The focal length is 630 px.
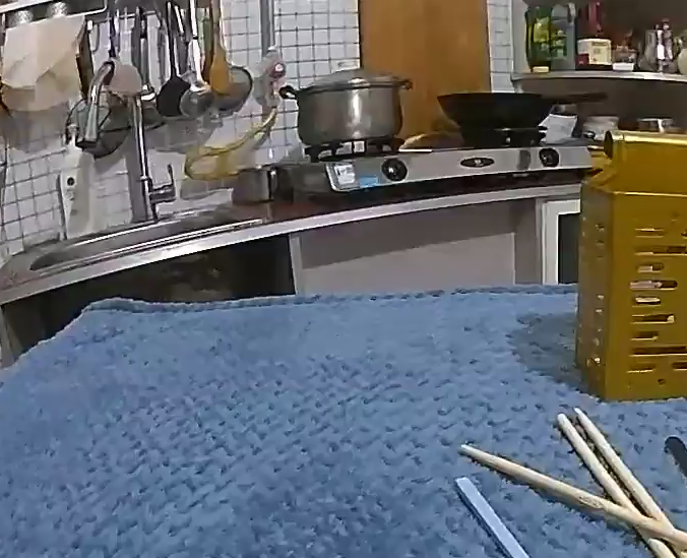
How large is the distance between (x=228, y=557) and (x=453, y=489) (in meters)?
0.114

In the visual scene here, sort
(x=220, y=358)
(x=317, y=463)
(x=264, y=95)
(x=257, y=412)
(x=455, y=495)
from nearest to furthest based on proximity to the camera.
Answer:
(x=455, y=495) < (x=317, y=463) < (x=257, y=412) < (x=220, y=358) < (x=264, y=95)

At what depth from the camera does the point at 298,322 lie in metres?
0.567

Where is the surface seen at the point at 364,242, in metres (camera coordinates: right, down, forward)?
(0.042, -0.076, 1.303)

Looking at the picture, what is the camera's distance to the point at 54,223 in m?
1.531

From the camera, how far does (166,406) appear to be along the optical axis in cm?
42.5

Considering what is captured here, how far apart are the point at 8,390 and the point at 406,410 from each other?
13.59 inches

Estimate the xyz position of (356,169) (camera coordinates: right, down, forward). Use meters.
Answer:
(0.020, -0.228, 1.296)

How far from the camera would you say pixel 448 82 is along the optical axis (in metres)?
1.875

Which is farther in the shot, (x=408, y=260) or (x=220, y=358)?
(x=408, y=260)

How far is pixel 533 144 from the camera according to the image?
4.942 feet

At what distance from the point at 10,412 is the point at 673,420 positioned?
47.5cm

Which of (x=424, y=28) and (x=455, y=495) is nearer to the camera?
(x=455, y=495)

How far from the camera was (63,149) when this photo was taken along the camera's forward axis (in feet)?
4.953

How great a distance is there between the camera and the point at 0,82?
1273mm

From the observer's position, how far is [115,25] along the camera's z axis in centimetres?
147.1

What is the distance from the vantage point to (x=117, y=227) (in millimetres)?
1547

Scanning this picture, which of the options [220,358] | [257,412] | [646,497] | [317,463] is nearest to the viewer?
[646,497]

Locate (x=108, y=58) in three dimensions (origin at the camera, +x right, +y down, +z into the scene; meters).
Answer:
(-0.627, -0.587, 1.489)

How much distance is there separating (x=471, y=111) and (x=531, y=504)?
1.430 m

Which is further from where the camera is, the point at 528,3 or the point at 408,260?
the point at 528,3

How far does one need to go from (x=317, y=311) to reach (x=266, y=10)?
1310 millimetres

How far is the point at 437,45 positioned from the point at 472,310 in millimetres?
1495
